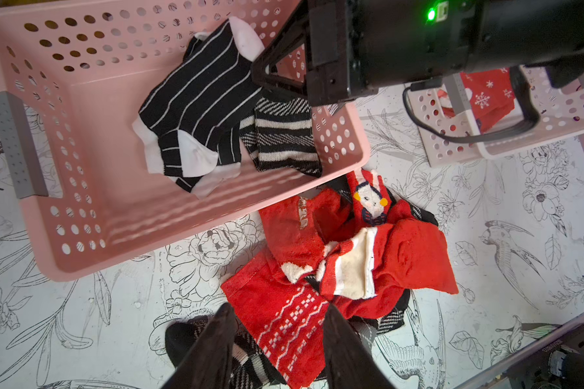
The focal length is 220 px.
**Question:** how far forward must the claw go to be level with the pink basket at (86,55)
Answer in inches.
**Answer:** 7.9

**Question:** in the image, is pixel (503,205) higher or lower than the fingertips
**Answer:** higher

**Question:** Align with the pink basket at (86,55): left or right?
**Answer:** left

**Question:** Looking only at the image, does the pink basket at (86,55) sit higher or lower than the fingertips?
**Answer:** higher

